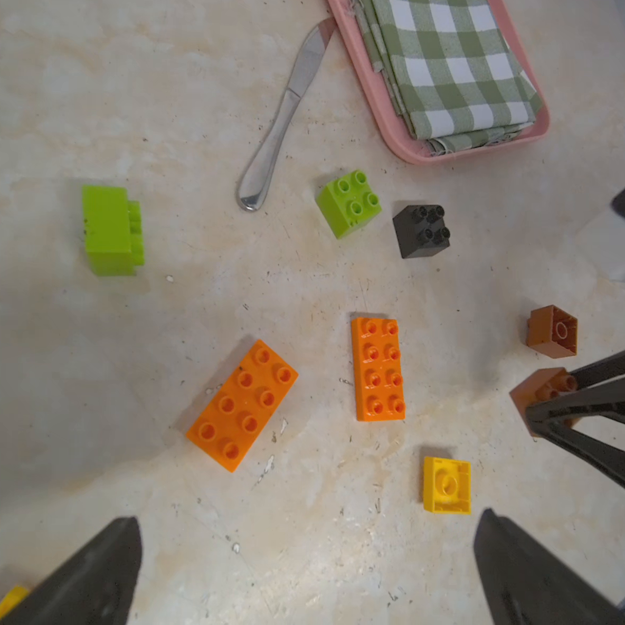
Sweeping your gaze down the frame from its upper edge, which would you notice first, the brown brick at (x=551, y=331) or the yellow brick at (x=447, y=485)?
the brown brick
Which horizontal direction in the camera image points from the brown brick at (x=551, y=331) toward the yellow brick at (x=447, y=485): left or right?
left
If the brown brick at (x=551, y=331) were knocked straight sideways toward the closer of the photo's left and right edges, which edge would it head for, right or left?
right
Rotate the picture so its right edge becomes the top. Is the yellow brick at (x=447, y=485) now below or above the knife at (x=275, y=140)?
above
